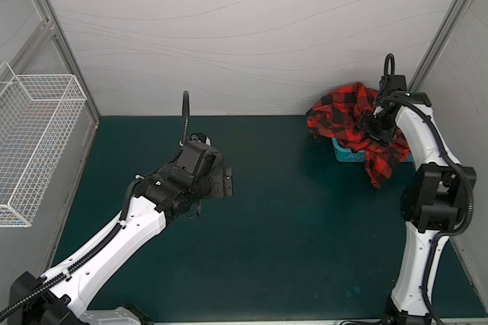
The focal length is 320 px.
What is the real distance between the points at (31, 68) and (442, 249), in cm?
105.1
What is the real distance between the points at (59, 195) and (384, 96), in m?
1.024
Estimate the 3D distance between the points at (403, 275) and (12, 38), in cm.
107.9
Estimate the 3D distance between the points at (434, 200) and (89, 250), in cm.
59.4
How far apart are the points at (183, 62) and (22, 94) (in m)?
0.485
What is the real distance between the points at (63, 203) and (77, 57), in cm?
48.6
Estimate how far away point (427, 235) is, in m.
0.610
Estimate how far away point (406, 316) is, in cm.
65.3
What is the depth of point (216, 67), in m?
1.092
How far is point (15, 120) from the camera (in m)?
0.775
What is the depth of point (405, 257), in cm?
65.6
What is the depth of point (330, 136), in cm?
102.0
